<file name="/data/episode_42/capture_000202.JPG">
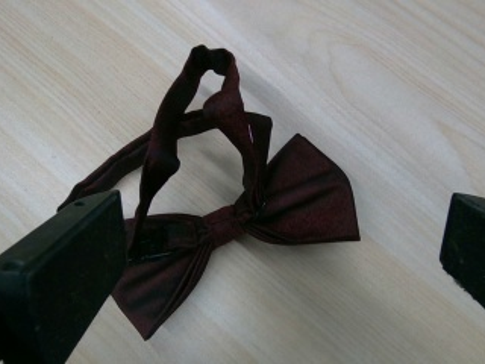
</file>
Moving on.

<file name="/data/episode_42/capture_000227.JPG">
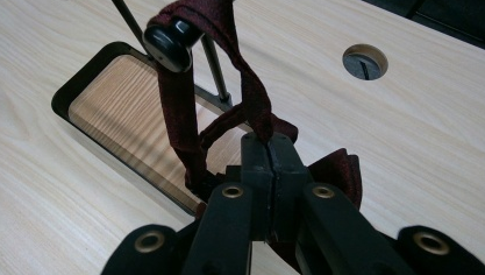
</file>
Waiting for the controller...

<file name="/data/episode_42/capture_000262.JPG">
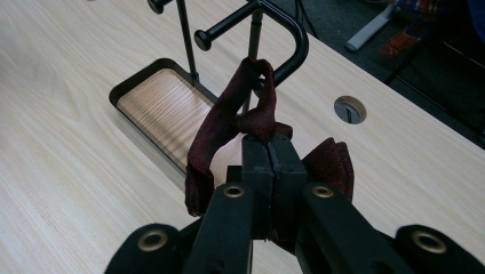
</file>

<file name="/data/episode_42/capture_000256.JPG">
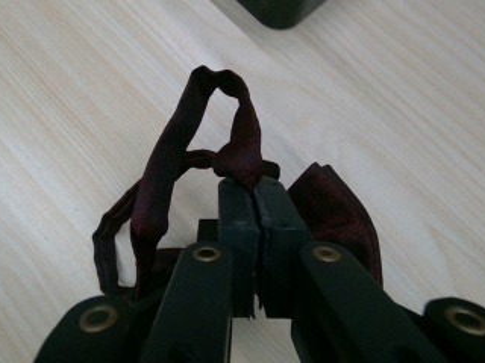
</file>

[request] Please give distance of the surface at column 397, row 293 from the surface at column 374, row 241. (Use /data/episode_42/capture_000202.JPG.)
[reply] Going straight from the surface at column 397, row 293 to the surface at column 374, row 241 covers 0.027 m.
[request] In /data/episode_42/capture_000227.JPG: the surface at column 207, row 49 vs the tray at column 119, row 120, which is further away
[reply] As for the surface at column 207, row 49 and the tray at column 119, row 120, the farther away is the tray at column 119, row 120.
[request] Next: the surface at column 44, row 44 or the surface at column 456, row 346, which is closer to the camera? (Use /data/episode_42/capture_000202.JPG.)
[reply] Between the surface at column 44, row 44 and the surface at column 456, row 346, the one that comes first in depth is the surface at column 456, row 346.
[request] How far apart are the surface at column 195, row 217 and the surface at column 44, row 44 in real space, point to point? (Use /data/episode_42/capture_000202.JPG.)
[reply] As the crow flies, the surface at column 195, row 217 to the surface at column 44, row 44 is 0.136 m.
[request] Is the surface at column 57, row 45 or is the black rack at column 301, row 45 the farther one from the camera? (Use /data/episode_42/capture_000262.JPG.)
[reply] Between the black rack at column 301, row 45 and the surface at column 57, row 45, the one that lies farther from the camera is the surface at column 57, row 45.
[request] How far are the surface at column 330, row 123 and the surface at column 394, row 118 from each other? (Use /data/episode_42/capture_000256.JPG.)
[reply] A string stretched from the surface at column 330, row 123 to the surface at column 394, row 118 would measure 0.041 m.
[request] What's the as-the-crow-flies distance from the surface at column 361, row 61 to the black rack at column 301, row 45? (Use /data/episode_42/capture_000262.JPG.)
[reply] The distance of the surface at column 361, row 61 from the black rack at column 301, row 45 is about 1.386 m.
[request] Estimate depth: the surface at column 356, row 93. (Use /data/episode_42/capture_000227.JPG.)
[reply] The surface at column 356, row 93 sits 0.267 m from the camera.
